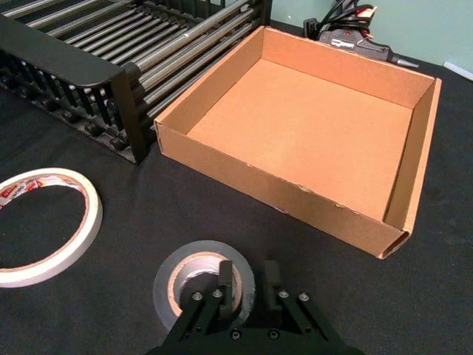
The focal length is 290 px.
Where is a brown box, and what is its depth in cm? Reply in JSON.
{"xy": [273, 195], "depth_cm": 22.2}
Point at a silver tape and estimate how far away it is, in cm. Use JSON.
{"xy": [164, 284], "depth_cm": 17.9}
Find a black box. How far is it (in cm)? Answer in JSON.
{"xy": [67, 62], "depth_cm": 19.4}
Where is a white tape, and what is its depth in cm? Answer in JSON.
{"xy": [89, 230], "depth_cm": 20.4}
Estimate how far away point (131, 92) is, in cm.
20.9
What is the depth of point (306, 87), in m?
0.334
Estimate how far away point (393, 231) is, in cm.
18.5
